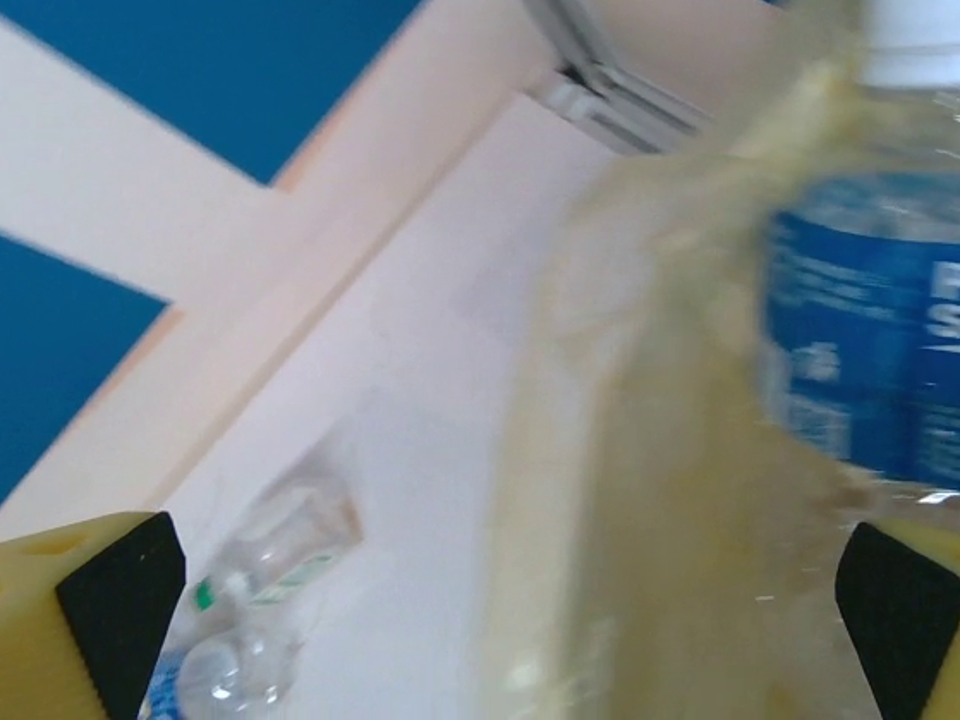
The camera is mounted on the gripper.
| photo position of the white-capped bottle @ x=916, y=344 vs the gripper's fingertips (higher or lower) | Higher |
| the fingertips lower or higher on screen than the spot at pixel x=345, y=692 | Higher |
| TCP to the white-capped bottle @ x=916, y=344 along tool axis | 3 centimetres |
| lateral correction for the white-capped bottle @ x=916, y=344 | Right |
